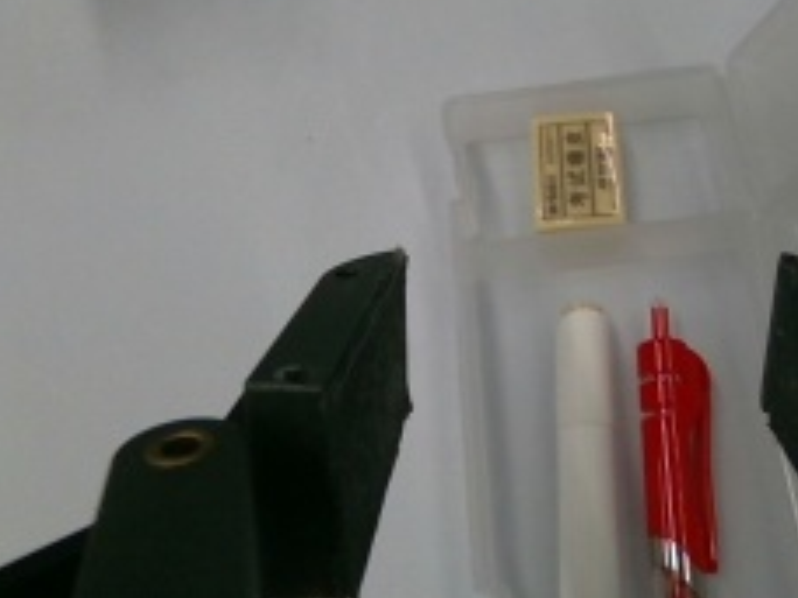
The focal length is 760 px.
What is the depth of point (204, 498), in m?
0.061
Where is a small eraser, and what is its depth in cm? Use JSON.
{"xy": [572, 138], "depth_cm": 19.4}
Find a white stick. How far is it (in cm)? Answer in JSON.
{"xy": [582, 340], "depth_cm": 17.6}
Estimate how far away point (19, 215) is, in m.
0.217
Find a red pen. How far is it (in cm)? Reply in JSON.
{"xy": [670, 365], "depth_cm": 17.1}
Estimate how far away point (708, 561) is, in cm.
15.5
